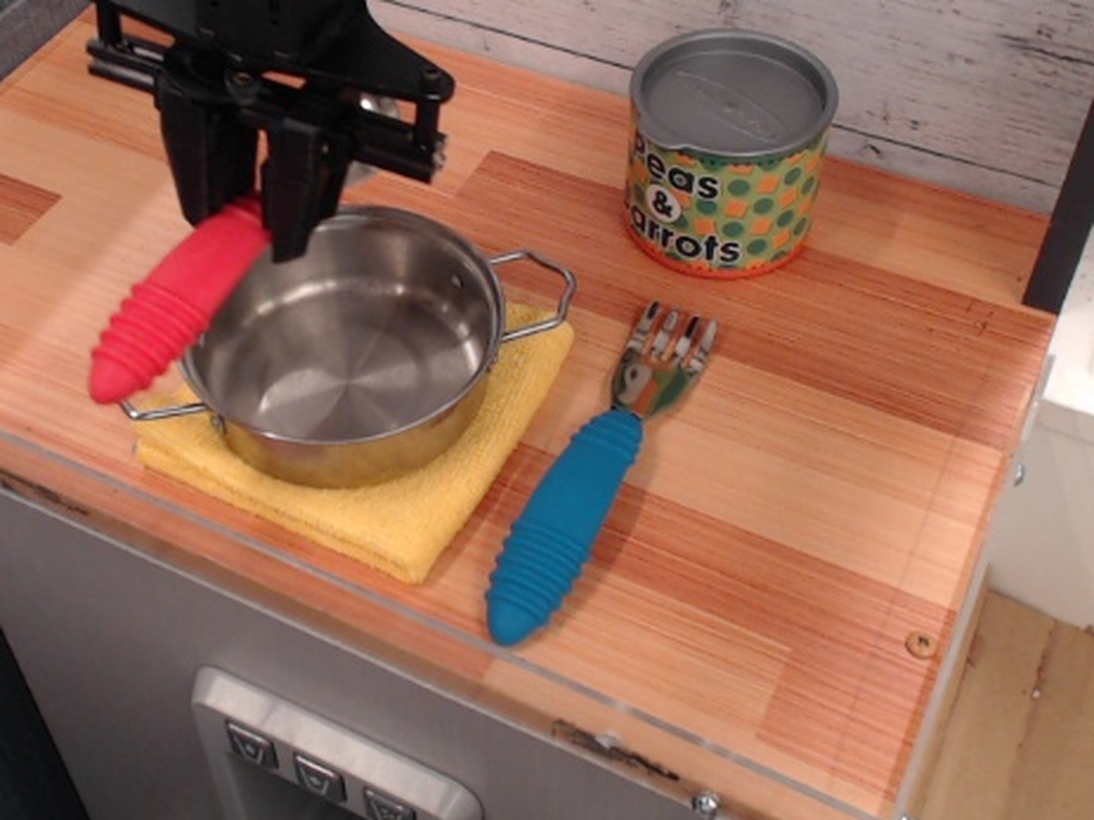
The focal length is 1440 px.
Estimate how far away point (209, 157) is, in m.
0.383
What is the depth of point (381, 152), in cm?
36.8
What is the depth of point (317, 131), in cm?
36.0
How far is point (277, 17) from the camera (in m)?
0.345
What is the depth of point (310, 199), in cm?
37.4
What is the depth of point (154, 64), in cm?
37.7
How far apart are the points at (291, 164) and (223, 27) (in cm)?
3.9
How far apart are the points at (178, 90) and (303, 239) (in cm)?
5.1
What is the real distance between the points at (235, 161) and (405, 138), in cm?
6.1
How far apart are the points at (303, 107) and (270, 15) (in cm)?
2.7
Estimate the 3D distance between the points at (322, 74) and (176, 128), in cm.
4.7
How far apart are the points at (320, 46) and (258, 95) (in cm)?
2.4
